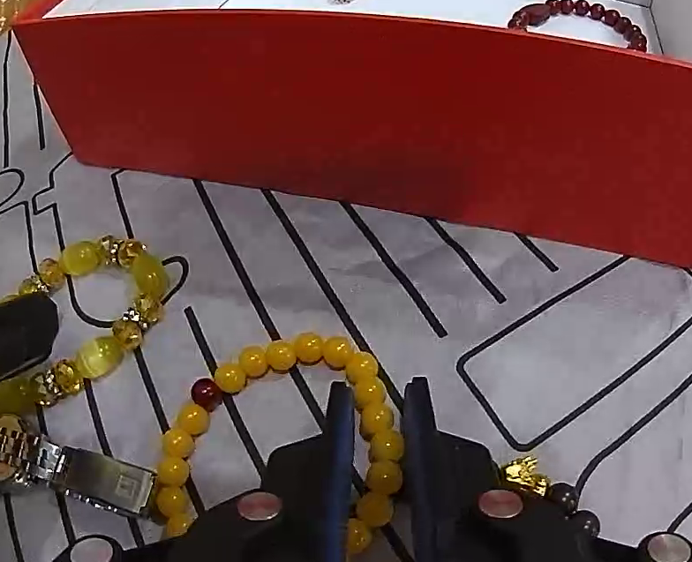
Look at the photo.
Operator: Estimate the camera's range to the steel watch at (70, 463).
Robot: Depth: 4.7 inches.
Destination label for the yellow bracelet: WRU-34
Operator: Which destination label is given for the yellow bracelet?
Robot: The yellow bracelet's destination label is WRU-34.
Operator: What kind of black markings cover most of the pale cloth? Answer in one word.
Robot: Lines
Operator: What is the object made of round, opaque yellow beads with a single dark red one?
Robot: A beaded bracelet
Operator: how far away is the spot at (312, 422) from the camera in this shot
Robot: Somewhere near 5.1 inches.
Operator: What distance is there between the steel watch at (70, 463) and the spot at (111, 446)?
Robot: About 0.6 inches.
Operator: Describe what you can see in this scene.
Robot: Several beaded bracelets and a metal watch lie on a pale cloth printed with black lines. A red box with a white interior sits at the back, with a dark red beaded bracelet inside it. The dark jaws of a gripper are positioned around one side of a yellow beaded bracelet.
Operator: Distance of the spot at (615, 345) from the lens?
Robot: That's 5.1 inches.
